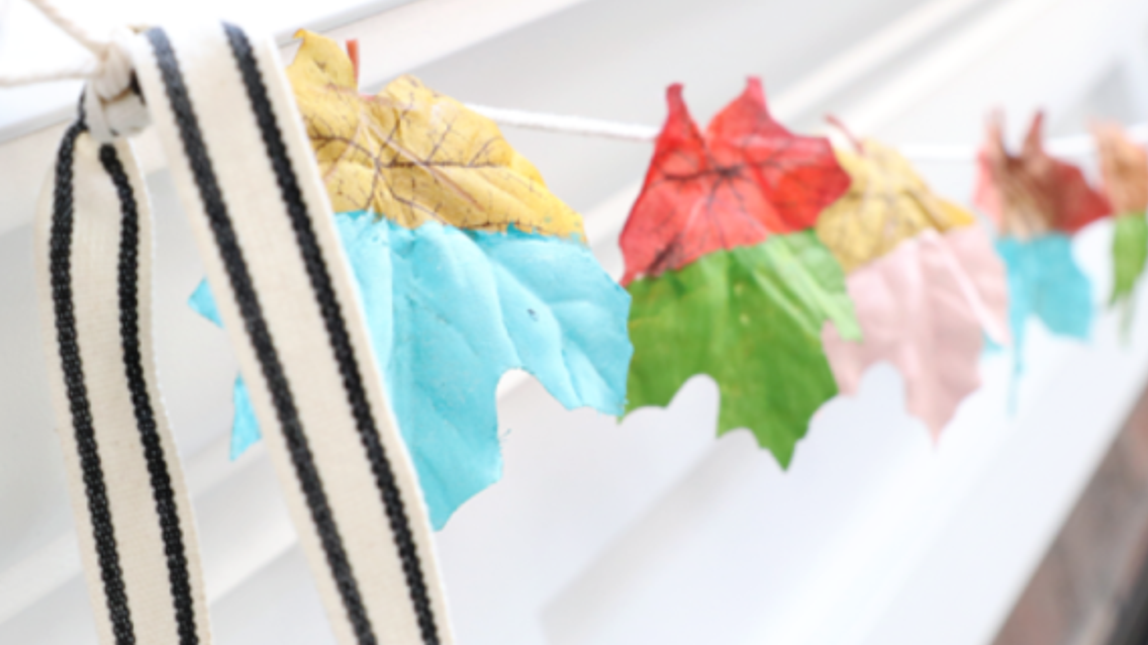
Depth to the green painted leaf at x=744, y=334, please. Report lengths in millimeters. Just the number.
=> 724
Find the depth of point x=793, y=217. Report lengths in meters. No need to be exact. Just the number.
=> 0.76
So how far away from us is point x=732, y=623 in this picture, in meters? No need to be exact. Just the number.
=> 0.93
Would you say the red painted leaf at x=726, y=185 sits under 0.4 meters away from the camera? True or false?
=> false
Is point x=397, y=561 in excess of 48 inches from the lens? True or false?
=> false
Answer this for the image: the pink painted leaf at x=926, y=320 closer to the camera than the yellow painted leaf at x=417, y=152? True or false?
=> false
